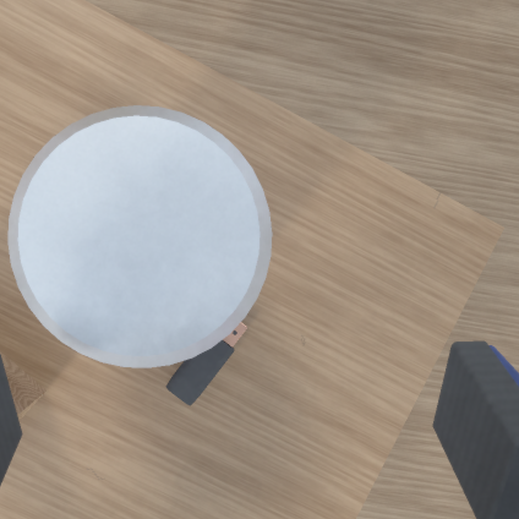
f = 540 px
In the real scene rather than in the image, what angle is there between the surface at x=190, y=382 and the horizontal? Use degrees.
0 degrees
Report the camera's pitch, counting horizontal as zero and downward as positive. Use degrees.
83 degrees
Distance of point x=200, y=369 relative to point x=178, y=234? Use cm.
12 cm
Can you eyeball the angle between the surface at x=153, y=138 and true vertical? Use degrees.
90 degrees
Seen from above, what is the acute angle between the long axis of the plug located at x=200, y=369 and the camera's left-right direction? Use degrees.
52 degrees
